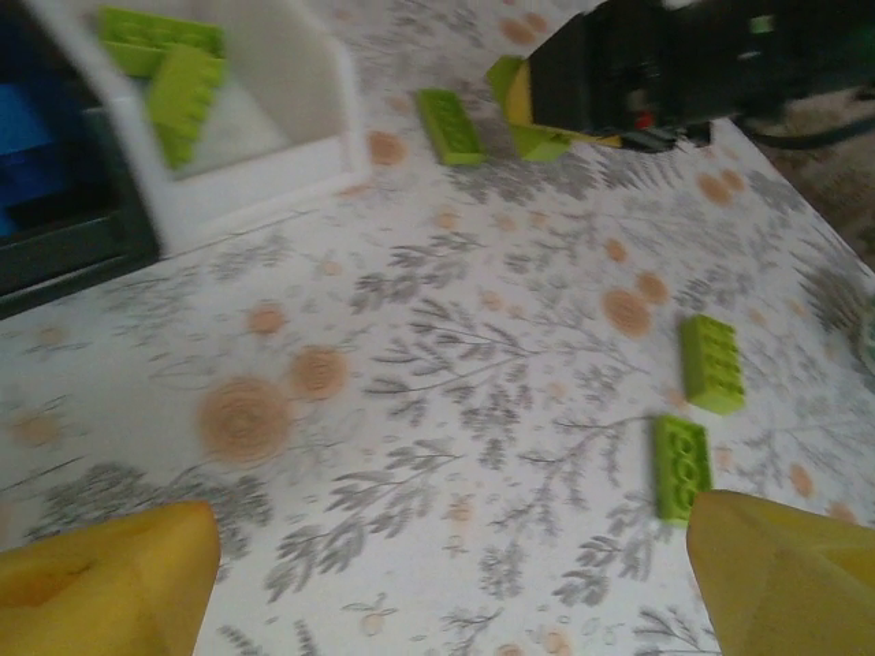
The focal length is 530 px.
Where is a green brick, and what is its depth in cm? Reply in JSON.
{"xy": [712, 372], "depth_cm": 34.8}
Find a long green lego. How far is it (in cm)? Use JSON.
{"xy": [181, 92], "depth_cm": 27.6}
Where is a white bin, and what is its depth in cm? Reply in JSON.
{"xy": [280, 105], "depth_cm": 31.5}
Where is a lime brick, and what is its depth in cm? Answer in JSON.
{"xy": [454, 140], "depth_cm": 37.3}
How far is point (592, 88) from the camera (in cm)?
27.4
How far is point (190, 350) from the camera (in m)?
0.248
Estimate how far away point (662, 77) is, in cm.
25.3
